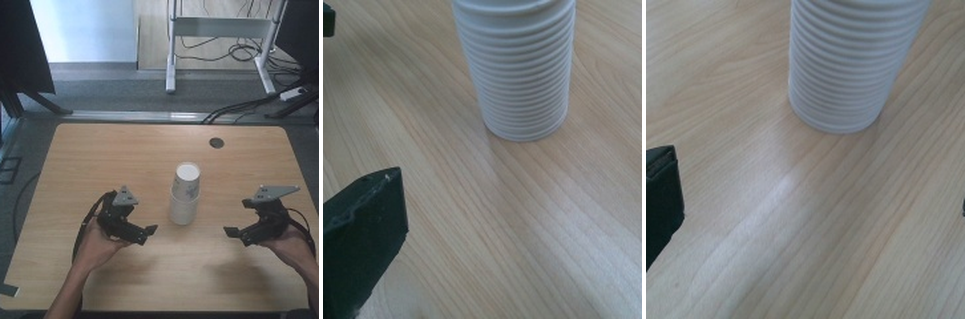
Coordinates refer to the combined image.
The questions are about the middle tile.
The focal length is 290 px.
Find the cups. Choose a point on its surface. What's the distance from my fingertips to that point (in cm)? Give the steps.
Where the fingertips would meet: pixel (543, 176), depth ~ 11.2 cm
Cups: pixel (519, 65), depth ~ 16.7 cm
Ahead = object depth - fingertip depth = 16.7 - 11.2 = 5.5 cm
Right of the fingertips ~ -1.0 cm
Down from the fingertips ~ -6.1 cm
Total distance = sqrt(ahead**2 + right**2 + down**2) = sqrt(5.5**2 + (-1.0)**2 + (-6.1)**2) = 8.3 cm
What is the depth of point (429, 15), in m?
0.339
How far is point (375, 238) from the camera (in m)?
0.072
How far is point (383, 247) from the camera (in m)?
0.075
